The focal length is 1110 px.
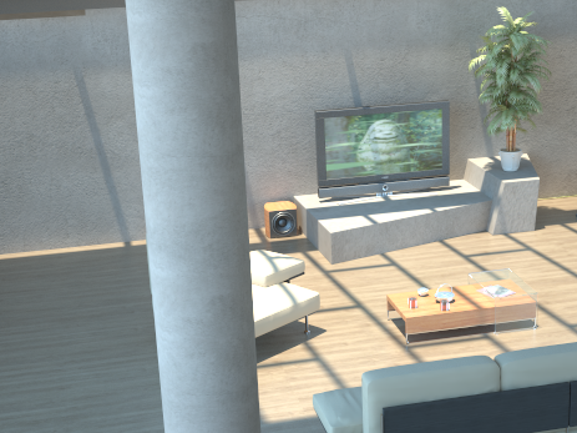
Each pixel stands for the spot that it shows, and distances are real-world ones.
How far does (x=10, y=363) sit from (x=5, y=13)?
3575mm

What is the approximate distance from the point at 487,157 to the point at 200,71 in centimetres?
988

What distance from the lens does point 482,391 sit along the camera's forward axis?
6.88 m

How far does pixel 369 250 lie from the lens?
1184 centimetres

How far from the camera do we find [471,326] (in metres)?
9.60

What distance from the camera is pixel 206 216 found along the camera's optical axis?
13.1 feet

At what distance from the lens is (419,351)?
369 inches

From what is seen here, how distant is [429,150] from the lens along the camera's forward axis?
1276cm

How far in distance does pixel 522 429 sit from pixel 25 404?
3.99m

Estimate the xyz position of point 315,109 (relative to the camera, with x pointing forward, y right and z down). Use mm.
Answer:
(12789, 320, -1234)

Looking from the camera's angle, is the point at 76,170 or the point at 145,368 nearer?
the point at 145,368

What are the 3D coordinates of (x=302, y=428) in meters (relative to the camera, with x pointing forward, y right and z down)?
(8.12, 0.10, 1.57)

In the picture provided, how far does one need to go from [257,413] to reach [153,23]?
157cm

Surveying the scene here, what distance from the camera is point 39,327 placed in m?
10.3

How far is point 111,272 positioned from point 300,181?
2.57 meters

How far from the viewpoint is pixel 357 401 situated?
721 cm

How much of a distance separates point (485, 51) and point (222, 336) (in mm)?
9539

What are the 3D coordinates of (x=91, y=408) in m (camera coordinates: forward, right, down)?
(8.63, -1.53, 1.49)

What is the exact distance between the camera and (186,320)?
4.09 meters

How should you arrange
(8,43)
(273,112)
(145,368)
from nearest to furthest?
(145,368)
(8,43)
(273,112)

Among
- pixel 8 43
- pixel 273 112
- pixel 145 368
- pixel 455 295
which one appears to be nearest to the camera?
pixel 145 368

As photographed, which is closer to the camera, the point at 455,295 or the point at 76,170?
the point at 455,295

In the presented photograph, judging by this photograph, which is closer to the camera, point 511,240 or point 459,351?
point 459,351
